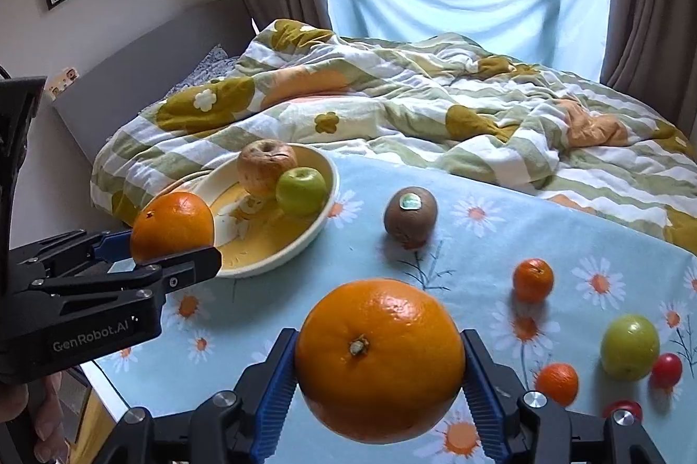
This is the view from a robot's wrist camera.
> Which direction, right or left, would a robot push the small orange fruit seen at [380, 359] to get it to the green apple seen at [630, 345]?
right
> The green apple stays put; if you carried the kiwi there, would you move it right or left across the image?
right
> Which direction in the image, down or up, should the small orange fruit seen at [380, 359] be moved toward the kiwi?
up
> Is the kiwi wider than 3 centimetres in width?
yes
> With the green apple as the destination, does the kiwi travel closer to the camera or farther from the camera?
closer
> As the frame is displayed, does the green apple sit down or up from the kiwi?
down
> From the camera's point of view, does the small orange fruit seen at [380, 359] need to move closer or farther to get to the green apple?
farther
